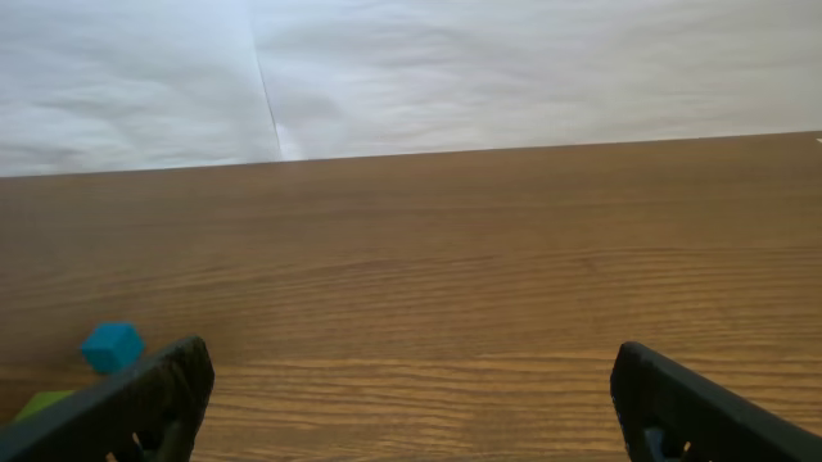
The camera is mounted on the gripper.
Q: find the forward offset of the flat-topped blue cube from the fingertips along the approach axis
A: approx. 12.9 centimetres
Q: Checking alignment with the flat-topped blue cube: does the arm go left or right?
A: left
